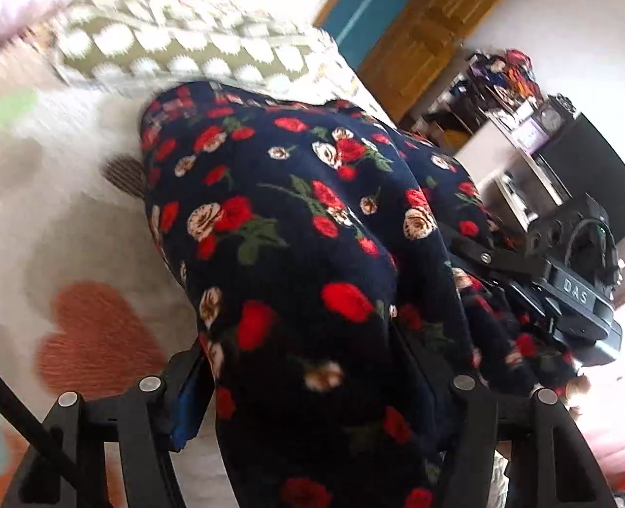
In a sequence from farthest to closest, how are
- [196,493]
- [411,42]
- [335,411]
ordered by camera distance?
[411,42] → [196,493] → [335,411]

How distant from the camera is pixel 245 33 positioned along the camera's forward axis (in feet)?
1.172

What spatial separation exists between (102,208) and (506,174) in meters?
1.868

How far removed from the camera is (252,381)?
3.43 inches

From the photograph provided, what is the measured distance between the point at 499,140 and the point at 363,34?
195.9cm

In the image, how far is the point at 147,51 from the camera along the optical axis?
268 millimetres

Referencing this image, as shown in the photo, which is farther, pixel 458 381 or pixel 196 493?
pixel 196 493

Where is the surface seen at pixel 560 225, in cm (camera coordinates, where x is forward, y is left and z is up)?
(12.4, -13.5, 1.4)

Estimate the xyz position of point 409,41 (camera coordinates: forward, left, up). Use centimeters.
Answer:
(226.5, -93.2, 201.4)

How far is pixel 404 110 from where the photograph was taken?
93.93 inches

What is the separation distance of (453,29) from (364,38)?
1.020 m

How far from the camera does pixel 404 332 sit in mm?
98

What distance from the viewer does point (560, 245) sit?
127 mm

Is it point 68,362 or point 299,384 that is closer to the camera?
point 299,384

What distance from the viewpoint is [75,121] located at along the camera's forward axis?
0.765 ft

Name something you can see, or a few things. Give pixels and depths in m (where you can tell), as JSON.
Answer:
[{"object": "dress", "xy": [300, 219]}, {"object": "bed", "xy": [79, 209], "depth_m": 0.198}]

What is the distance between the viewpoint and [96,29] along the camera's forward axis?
20.5 centimetres
